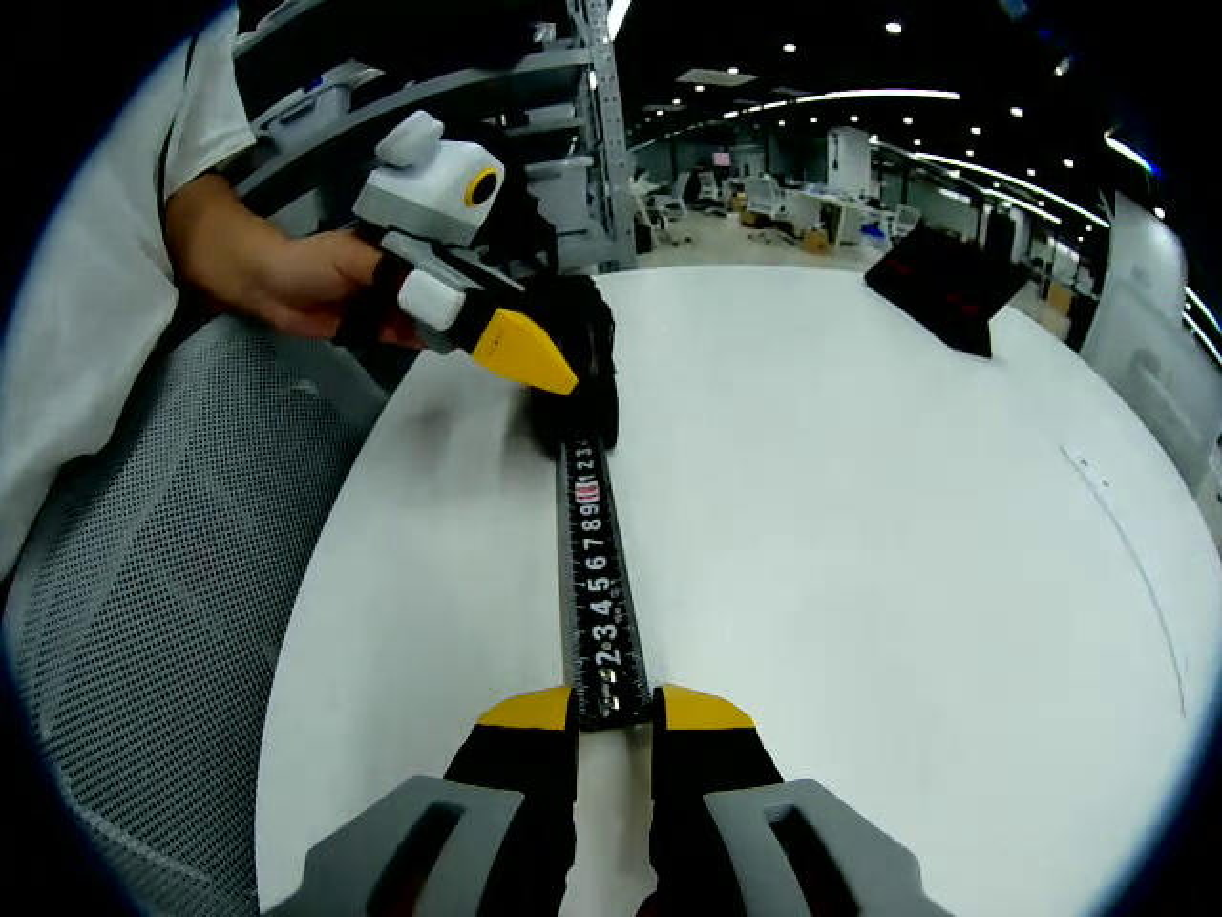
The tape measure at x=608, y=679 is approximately 24 mm in width.
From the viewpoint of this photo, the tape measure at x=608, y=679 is 112 mm away.
